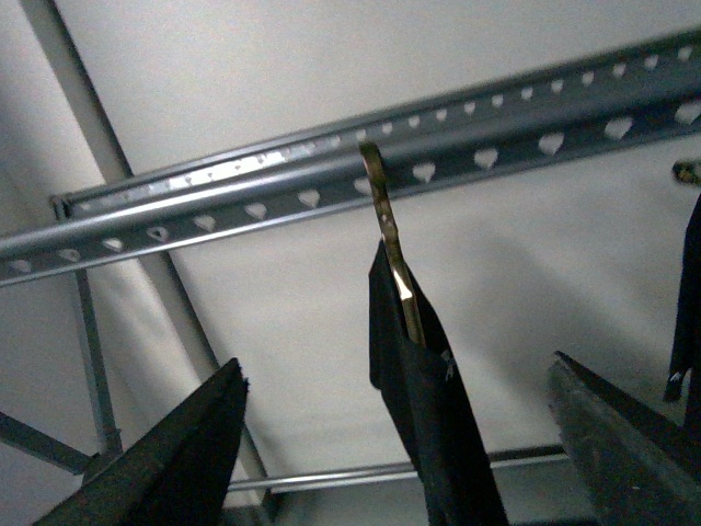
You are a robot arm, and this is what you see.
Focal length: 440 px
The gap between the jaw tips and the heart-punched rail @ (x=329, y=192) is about 273 millimeters.
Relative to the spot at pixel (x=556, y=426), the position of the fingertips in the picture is higher.
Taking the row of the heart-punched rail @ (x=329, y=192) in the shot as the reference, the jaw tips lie below it.
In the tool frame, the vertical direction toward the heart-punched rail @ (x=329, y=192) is down.
